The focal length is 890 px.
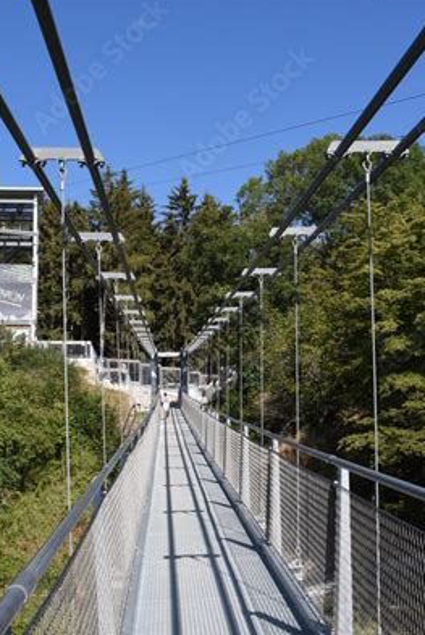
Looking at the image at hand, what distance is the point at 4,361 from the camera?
21.9 m

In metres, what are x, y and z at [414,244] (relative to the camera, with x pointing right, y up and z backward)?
(3.66, 1.32, -16.39)

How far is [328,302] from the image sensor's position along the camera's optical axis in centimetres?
1747

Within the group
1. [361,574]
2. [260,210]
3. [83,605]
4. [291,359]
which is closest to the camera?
[83,605]

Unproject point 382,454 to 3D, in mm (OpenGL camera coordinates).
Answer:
(2794, -2266, -14940)

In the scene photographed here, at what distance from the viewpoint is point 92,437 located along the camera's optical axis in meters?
21.0

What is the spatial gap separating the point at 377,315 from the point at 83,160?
1009cm

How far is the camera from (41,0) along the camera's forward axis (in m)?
3.01

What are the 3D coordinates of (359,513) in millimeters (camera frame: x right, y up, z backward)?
(517, -690, -3192)

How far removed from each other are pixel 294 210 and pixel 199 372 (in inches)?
1334

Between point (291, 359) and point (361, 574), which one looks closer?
point (361, 574)

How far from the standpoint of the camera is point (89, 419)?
21.0m

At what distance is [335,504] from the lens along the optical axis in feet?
11.6

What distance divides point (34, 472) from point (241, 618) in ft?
51.9

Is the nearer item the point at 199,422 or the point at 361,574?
the point at 361,574

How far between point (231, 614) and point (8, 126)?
2.62 meters

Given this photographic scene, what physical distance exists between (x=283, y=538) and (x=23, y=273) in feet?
76.7

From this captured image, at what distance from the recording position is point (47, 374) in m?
21.4

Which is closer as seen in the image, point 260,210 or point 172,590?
point 172,590

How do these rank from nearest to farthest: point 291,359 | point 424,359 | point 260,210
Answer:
point 424,359 → point 291,359 → point 260,210

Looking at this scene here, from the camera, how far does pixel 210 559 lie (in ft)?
17.3

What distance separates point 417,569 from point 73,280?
3674 centimetres

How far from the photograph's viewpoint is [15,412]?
19.1 meters
